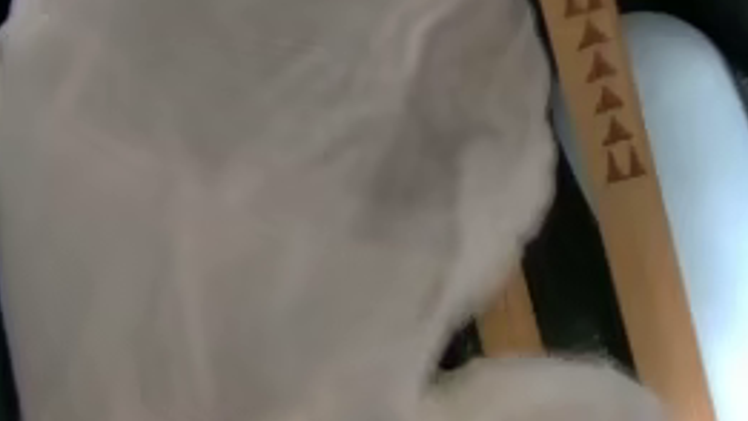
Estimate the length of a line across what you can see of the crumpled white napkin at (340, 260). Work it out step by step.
Real span ≈ 5.6 cm
Edges: (17, 395), (551, 173)
Span in pixels = √((551 − 17)² + (395 − 173)²) = 578 px
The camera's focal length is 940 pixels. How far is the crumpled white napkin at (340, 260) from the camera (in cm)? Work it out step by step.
Distance from the camera = focal length × real span / span in pixels = 940 × 5.6 / 578 = 9.1 cm
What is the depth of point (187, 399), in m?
0.09
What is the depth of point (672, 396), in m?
0.10
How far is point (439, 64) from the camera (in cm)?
9.5
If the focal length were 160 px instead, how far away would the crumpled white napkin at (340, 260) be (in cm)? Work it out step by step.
Distance from the camera = focal length × real span / span in pixels = 160 × 5.6 / 578 = 1.6 cm
